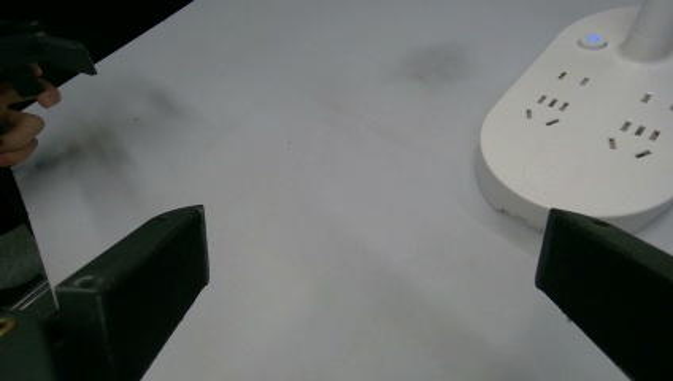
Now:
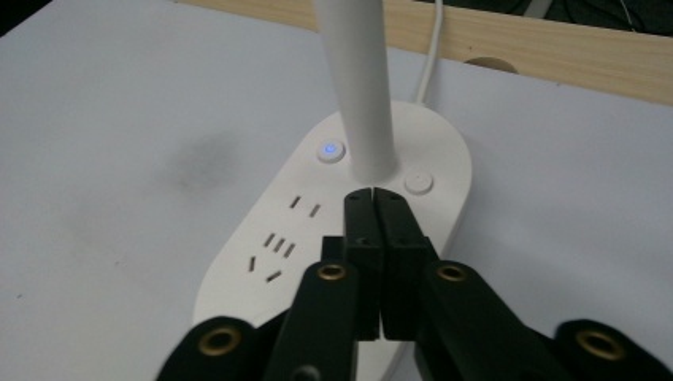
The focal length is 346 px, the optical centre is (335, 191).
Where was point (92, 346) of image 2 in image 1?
[358, 178]
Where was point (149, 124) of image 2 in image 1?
[377, 35]
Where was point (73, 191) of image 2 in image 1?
[316, 79]
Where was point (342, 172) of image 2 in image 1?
[608, 55]
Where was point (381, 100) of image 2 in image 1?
out of view
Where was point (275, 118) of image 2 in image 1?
[502, 33]
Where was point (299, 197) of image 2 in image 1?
[565, 73]
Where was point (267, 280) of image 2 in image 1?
[546, 124]
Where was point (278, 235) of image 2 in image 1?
[550, 96]
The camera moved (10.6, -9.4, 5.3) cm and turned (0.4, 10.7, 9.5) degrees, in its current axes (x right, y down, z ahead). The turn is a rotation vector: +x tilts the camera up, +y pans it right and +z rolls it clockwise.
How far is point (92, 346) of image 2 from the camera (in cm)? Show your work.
Same point in image 1: (358, 178)
Lens distortion: small
Corrected for the turn = (358, 178) rotated by (-0.4, -10.7, -9.5) degrees = (291, 182)
Disparity in x = 291 - 92 = 199 px
Pixels from centre = 291 - 335 = -44 px
Depth = (focal length * move right - pixels from centre * move ahead) / disparity = (346 * 10.6 - (-44) * 5.3) / 199 = (3667.6 - (-233.2)) / 199 = 3900.8 / 199 = 19.6 cm
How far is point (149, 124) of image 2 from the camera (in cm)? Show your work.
Same point in image 1: (377, 35)
Lens distortion: small
Corrected for the turn = (377, 35) rotated by (-0.4, -10.7, -9.5) degrees = (286, 38)
Disparity in x = 286 - 149 = 137 px
Pixels from centre = 286 - 335 = -49 px
Depth = (focal length * move right - pixels from centre * move ahead) / disparity = (346 * 10.6 - (-49) * 5.3) / 137 = (3667.6 - (-259.7)) / 137 = 3927.3 / 137 = 28.7 cm
